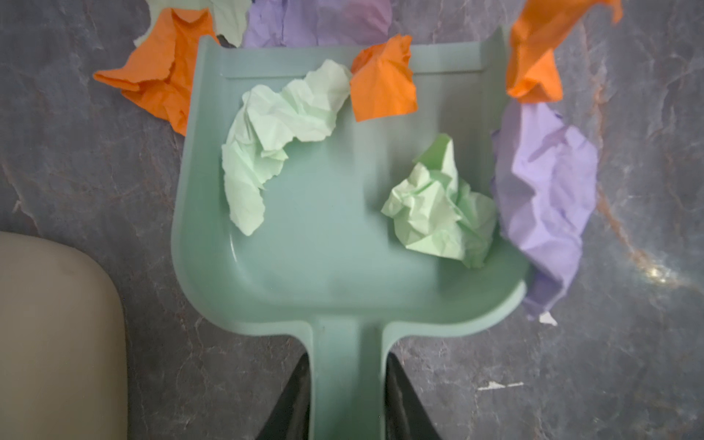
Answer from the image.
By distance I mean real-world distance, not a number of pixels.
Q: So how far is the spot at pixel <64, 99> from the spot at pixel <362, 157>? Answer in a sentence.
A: Going straight from the spot at pixel <64, 99> to the spot at pixel <362, 157> covers 16.6 cm.
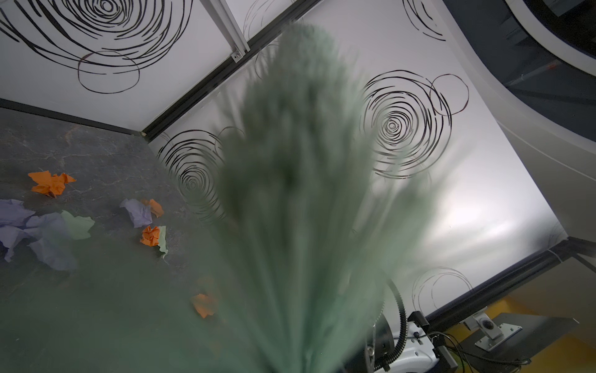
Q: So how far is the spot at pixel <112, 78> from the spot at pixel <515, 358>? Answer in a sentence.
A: Going straight from the spot at pixel <112, 78> to the spot at pixel <515, 358> covers 113.6 cm.
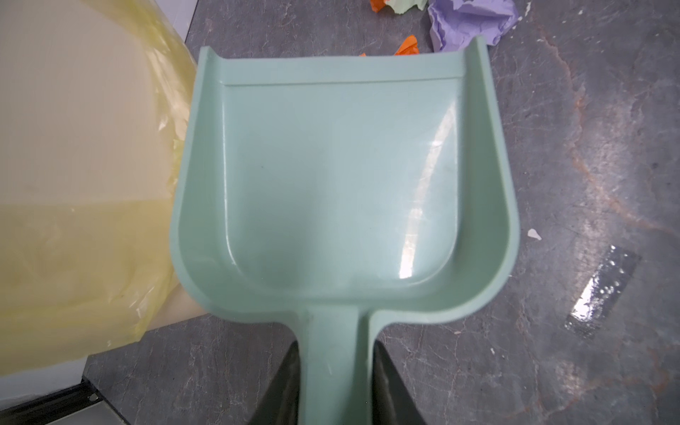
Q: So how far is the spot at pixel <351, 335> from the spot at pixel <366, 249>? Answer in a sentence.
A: Going straight from the spot at pixel <351, 335> to the spot at pixel <366, 249> covers 4.2 cm.
